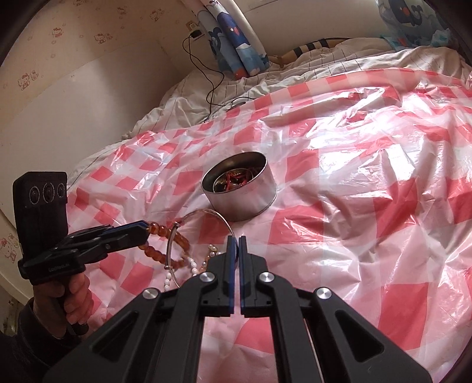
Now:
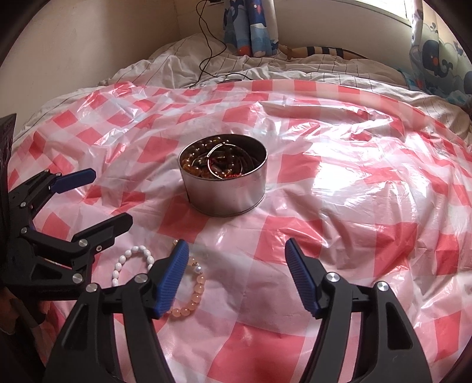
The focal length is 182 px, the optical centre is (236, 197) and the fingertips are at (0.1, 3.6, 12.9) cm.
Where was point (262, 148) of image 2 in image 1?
[262, 157]
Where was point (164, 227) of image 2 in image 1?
[201, 238]
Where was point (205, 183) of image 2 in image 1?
[222, 196]
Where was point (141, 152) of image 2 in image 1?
[174, 187]
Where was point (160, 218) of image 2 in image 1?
[197, 232]
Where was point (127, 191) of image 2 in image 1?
[170, 220]
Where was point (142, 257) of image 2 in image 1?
[188, 264]
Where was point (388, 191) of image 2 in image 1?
[381, 158]
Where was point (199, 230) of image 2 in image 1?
[227, 233]
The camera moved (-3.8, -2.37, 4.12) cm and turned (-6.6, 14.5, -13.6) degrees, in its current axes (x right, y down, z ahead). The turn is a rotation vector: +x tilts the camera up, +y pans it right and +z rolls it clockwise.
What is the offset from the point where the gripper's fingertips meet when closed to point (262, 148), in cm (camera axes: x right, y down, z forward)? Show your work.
Match in image 1: (262, 157)
Lens distortion: small
Without the rotation = (262, 157) rotated by (6.6, -14.5, 13.6) degrees = (228, 137)
Disparity in x = 228 − 262 = -34 px
Pixels from centre = 228 − 236 = -8 px
Depth = (focal length × move right − pixels from centre × move ahead) / disparity = (182 × (-3.8) − (-8) × 4.12) / (-34) = (-691.6 − (-32.96)) / (-34) = -658.64 / (-34) = 19.4 cm
Right of the camera ≈ 2.8 cm
Down from the camera ≈ -5.4 cm
From the fingertips = (right, down, depth) − fingertips = (2.8, -5.4, 19.4) − (0.1, 3.6, 12.9) = (2.7, -9.0, 6.5) cm
Between the fingers? no
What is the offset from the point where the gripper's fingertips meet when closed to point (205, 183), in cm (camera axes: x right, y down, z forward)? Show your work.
Match in image 1: (222, 196)
Lens distortion: small
Without the rotation = (222, 196) rotated by (6.6, -14.5, 13.6) degrees = (177, 165)
Disparity in x = 177 − 205 = -28 px
Pixels from centre = 177 − 236 = -59 px
Depth = (focal length × move right − pixels from centre × move ahead) / disparity = (182 × (-3.8) − (-59) × 4.12) / (-28) = (-691.6 − (-243.08)) / (-28) = -448.52 / (-28) = 16.0 cm
Right of the camera = (x − centre x) × depth / focal length = (205 − 236) × 16.0 / 182 = -2.7 cm
Down from the camera = (y − centre y) × depth / focal length = (183 − 197) × 16.0 / 182 = -1.2 cm
From the fingertips = (right, down, depth) − fingertips = (-2.7, -1.2, 16.0) − (0.1, 3.6, 12.9) = (-2.8, -4.8, 3.1) cm
Between the fingers? no
